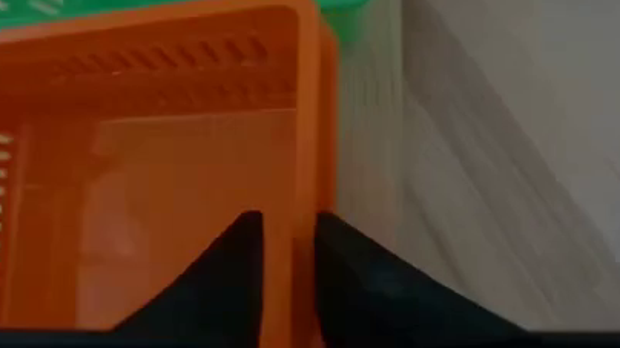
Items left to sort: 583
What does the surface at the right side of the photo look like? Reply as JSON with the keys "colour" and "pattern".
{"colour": "pale grey", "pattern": "darker diagonal band"}
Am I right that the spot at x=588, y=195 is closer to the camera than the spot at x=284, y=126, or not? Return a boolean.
False
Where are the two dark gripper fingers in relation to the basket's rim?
On either side of it
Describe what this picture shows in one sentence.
A dim, blurry close-up shows two dark gripper fingers on either side of the rim of an orange plastic basket, with something green at the top edge and a pale grey surface to the right.
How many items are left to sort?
583 items
